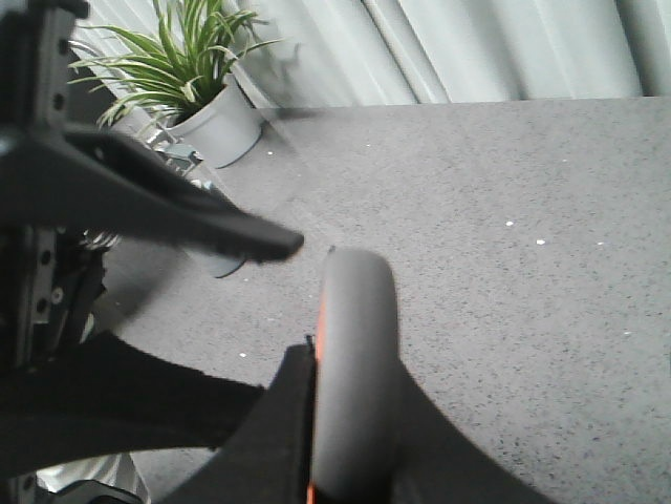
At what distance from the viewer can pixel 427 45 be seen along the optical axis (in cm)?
72.0

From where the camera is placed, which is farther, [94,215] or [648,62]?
[648,62]

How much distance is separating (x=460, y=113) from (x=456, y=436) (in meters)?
0.72

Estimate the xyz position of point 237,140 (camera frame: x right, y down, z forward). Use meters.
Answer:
(-0.220, -0.217, 1.108)

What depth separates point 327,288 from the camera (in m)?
0.09

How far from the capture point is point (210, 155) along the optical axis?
112.4 centimetres

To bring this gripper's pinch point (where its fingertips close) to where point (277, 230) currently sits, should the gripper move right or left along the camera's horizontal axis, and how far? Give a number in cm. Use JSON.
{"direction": "left", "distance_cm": 2.1}

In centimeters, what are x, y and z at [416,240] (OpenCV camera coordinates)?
(9.0, 0.0, 59.3)

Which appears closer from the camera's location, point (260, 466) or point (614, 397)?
point (260, 466)

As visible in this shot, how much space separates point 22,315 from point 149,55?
101.5 centimetres

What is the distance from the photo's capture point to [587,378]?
377mm

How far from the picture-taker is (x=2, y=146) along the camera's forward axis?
137mm

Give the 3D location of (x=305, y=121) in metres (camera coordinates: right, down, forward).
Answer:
(-0.071, -0.251, 1.078)

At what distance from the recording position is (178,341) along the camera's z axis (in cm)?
72.4

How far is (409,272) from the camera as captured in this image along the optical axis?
56.0 centimetres

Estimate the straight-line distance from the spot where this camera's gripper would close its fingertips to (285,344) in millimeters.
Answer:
484

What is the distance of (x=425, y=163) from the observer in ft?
2.30

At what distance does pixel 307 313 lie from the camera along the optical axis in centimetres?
60.7

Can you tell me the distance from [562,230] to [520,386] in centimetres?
16.7

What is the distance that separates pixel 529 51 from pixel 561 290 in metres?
0.36

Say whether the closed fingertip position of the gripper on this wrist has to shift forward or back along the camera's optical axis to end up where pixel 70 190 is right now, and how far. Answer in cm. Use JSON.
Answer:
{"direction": "forward", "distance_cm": 2.8}

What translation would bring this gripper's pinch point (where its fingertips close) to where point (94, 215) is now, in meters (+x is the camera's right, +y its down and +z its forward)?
(-0.071, -0.039, 0.031)

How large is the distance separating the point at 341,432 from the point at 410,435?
12mm

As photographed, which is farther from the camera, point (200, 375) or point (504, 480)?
point (200, 375)

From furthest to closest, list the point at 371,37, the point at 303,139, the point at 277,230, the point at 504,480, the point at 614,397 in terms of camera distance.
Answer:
the point at 303,139, the point at 371,37, the point at 614,397, the point at 277,230, the point at 504,480

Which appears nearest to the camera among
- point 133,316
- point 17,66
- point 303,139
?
point 17,66

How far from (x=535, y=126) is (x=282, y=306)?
1.246 ft
